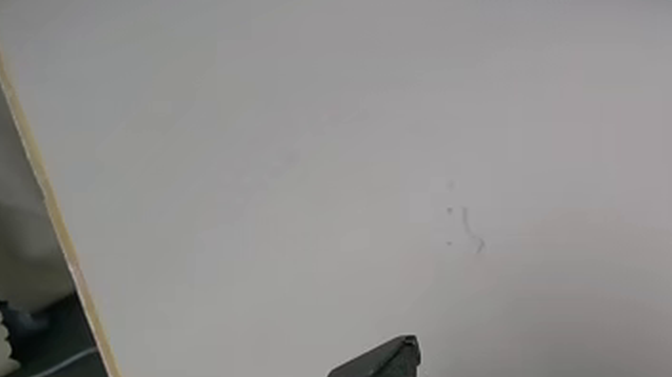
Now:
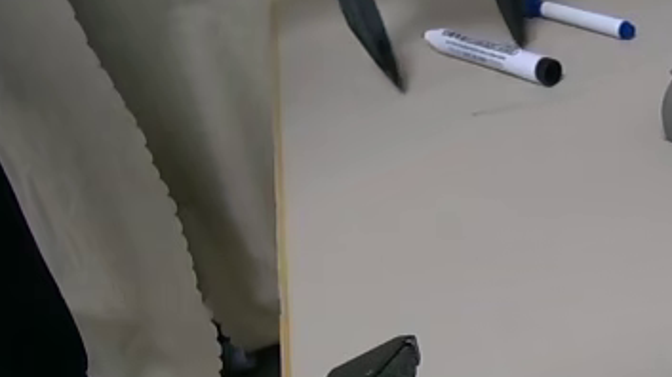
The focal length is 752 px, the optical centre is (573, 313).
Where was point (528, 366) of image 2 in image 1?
[314, 192]
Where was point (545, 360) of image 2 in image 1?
[330, 184]
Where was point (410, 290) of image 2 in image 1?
[177, 149]
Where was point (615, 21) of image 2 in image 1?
out of view
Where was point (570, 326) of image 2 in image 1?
[348, 149]
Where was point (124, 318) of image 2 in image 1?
out of view
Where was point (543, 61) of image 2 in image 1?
out of view
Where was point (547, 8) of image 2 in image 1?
out of view
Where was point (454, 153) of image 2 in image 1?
[192, 10]
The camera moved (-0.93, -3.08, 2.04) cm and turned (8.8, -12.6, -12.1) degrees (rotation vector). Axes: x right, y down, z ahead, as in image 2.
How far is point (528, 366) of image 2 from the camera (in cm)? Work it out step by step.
Match in image 1: (314, 192)
Lens distortion: small
With the camera's turn undone = (314, 192) rotated by (-8.8, 12.6, 12.1) degrees = (507, 280)
Disparity in y = 280 − 366 = -86 px
Pixels from centre = 280 − 313 = -33 px
Depth = (focal length × move down − pixels from centre × move ahead) / disparity = (752 × (-3.08) − (-33) × 2.04) / (-86) = (-2316.16 − (-67.32)) / (-86) = -2248.84 / (-86) = 26.1 cm
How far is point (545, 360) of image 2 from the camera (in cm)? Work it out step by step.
Match in image 1: (330, 184)
Lens distortion: small
With the camera's turn undone = (330, 184) rotated by (-8.8, 12.6, 12.1) degrees = (523, 275)
Disparity in y = 275 − 360 = -85 px
Pixels from centre = 275 − 313 = -38 px
Depth = (focal length × move down − pixels from centre × move ahead) / disparity = (752 × (-3.08) − (-38) × 2.04) / (-85) = (-2316.16 − (-77.52)) / (-85) = -2238.64 / (-85) = 26.3 cm
